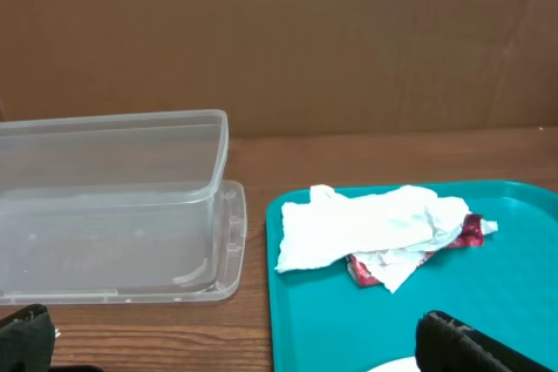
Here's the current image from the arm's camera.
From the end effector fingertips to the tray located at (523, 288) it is 12.3 in.
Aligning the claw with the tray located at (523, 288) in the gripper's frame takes 9.1 in to the right and 5.2 in down.
